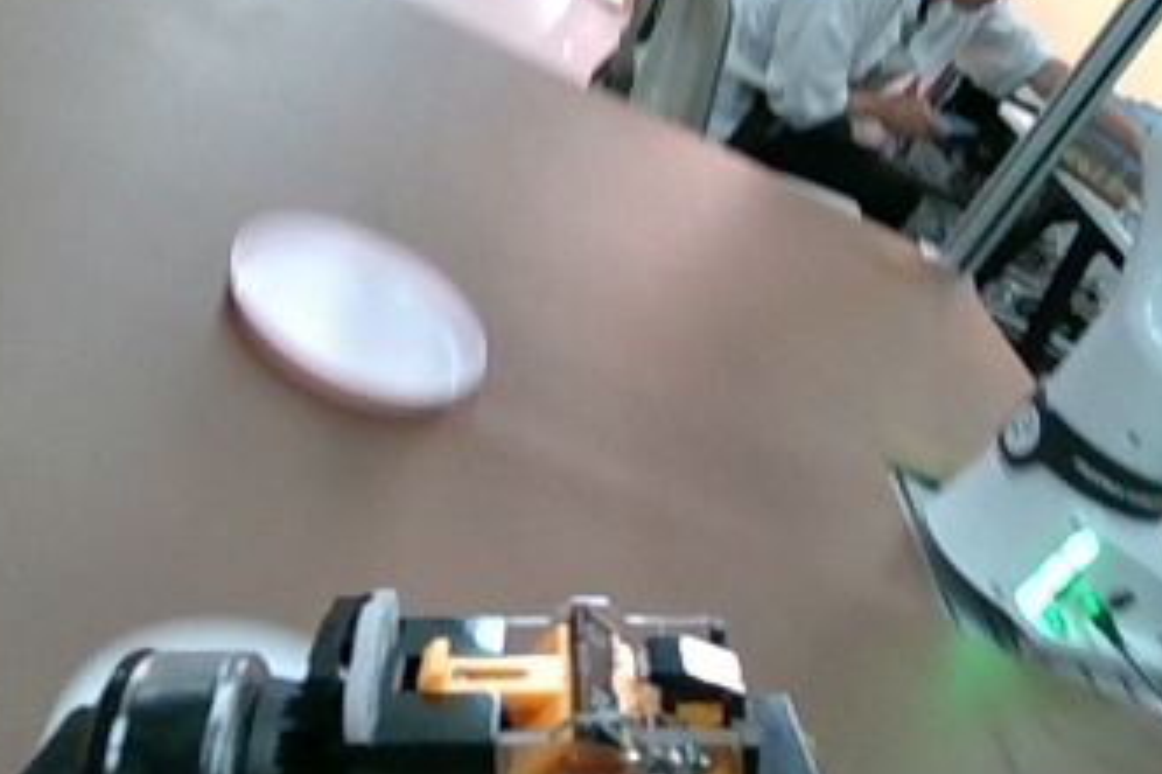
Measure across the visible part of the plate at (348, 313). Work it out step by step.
Actual size ~ 18.7 cm
Edges: (227, 272), (483, 357)
Size in pixels = sqrt((483 - 227)**2 + (357 - 272)**2) = 270 px
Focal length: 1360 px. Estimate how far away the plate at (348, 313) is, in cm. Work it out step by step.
Depth = focal length * actual size / size in pixels = 1360 * 18.7 / 270 = 94.2 cm
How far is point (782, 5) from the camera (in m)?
2.687
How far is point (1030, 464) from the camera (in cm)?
100.3
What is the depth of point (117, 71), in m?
1.095
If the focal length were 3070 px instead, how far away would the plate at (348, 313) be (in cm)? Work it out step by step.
Depth = focal length * actual size / size in pixels = 3070 * 18.7 / 270 = 212.6 cm
